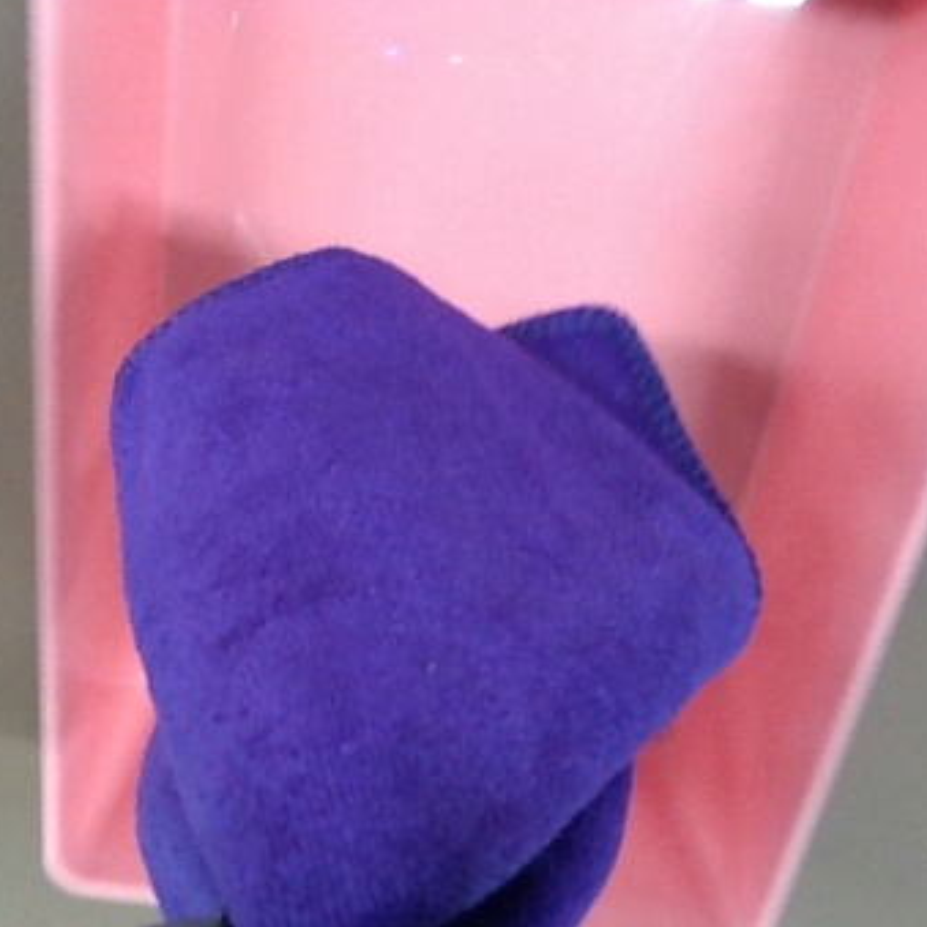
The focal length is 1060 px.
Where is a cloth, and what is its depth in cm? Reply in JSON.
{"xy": [406, 630], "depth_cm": 15.9}
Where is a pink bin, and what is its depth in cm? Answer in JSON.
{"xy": [922, 493], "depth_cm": 28.3}
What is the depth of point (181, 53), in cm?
32.7
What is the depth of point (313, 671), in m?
0.156
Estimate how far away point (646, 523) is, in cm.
18.6
